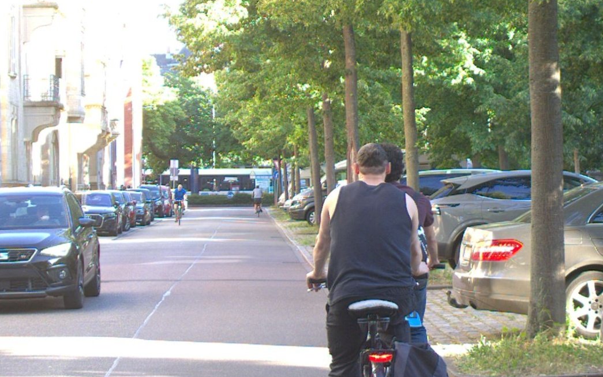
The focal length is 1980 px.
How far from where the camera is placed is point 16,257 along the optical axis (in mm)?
24338

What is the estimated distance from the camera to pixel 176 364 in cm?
1708

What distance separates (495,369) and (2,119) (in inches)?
1851

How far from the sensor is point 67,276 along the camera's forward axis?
2414cm

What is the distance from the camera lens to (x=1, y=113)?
61.6 metres

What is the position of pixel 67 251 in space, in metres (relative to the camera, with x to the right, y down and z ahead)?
(-2.87, 0.77, 24.26)

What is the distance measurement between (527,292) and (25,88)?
161 ft

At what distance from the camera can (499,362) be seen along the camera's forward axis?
50.6ft

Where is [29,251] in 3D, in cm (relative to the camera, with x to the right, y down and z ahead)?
(-335, 77, 2425)

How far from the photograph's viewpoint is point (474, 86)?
59.0 metres

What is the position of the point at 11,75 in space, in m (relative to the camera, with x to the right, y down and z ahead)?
(-9.45, -3.65, 64.19)

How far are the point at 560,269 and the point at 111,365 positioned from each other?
3.96 m

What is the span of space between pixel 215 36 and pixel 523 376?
25.0 metres

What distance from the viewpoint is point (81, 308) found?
964 inches

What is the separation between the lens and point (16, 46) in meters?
65.3

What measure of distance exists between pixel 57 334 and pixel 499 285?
5.01 metres

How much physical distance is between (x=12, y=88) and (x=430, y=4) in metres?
40.3

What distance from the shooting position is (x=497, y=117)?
60943 millimetres
